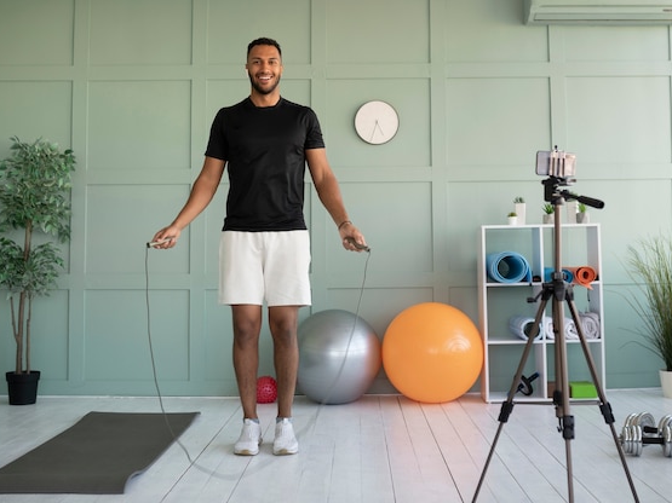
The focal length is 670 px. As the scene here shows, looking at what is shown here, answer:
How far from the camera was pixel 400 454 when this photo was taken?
104 inches

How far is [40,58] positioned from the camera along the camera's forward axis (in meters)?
4.20

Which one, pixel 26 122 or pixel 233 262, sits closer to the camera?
pixel 233 262

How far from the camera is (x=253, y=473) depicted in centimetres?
236

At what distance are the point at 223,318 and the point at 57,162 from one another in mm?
1332

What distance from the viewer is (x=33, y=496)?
2153 millimetres

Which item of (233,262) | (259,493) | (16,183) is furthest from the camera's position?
(16,183)

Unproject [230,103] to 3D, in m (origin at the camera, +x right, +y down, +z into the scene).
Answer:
(-0.66, -0.93, 4.17)

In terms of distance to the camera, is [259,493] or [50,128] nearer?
[259,493]

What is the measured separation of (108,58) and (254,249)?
2.28 metres

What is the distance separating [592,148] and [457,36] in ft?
3.58

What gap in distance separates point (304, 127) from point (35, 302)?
2.38 metres

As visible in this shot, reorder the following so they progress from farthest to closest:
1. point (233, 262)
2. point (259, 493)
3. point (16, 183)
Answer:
1. point (16, 183)
2. point (233, 262)
3. point (259, 493)

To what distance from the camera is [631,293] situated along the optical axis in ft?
13.5

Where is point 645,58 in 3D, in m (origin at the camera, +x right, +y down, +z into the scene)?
(1.93, -1.20, 4.15)

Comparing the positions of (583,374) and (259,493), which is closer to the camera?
(259,493)

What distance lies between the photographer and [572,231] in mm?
4096

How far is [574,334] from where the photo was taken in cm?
375

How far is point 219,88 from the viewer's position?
164 inches

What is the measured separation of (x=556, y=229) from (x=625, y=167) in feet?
8.42

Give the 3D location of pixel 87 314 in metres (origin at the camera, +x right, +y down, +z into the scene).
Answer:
(-1.53, 0.39, 4.11)

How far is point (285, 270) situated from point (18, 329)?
212 centimetres

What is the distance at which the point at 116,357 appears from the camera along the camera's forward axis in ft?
13.4
